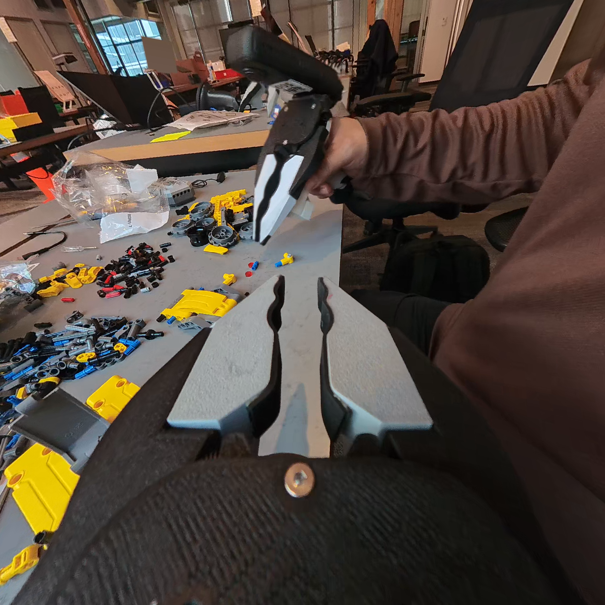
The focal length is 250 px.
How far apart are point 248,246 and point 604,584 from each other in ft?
1.275

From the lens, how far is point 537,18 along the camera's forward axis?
2.323 feet

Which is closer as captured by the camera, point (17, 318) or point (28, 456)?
point (28, 456)

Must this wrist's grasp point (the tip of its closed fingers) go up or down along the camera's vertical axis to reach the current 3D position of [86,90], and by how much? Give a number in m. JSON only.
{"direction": "up", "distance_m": 0.601}

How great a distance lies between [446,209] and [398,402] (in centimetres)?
100.8

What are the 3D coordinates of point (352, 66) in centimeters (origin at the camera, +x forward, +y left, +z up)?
(247.5, -48.4, 229.7)

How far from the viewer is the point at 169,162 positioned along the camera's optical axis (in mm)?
673

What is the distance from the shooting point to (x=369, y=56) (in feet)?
7.781

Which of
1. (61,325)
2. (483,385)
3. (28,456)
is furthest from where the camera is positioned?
(61,325)

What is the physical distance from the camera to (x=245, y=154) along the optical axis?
63.7 cm

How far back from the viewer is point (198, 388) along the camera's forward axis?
72mm

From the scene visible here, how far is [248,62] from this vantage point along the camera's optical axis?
0.213m

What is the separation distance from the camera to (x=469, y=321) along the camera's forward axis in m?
0.225

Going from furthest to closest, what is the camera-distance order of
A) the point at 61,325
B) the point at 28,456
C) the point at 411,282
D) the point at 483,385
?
the point at 411,282 → the point at 61,325 → the point at 483,385 → the point at 28,456

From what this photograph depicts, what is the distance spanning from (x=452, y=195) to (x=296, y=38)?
14.343ft

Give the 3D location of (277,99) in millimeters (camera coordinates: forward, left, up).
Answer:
(689, 69, 551)

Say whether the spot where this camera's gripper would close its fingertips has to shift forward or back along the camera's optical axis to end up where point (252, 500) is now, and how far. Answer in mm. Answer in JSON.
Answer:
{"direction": "back", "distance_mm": 105}

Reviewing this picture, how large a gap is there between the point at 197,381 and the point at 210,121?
763mm

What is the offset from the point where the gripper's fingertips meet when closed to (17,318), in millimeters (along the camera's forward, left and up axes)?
(150, 339, -34)

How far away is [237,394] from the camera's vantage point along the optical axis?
7.0 cm

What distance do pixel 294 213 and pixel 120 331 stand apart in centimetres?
22.4

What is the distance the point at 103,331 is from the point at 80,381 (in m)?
0.053

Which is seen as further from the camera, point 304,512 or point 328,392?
point 328,392

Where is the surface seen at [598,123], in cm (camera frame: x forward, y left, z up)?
(15.3, -17.8, 10.8)

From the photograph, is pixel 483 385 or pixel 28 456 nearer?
pixel 28 456

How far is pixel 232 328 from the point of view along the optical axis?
9.4 cm

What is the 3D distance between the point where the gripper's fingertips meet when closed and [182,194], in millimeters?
471
